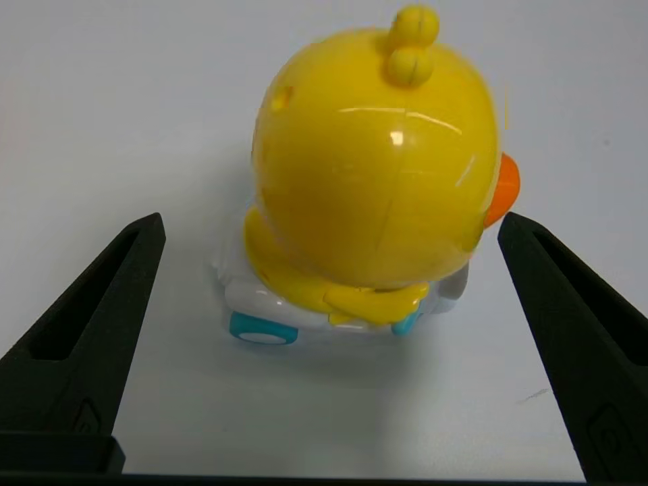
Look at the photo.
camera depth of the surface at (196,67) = 21.6 centimetres
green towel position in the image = Green towel not visible
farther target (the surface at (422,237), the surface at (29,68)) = The surface at (29,68)
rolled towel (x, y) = Can't see any rolled towel
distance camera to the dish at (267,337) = Dish not found
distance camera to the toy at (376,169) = 7.7 centimetres
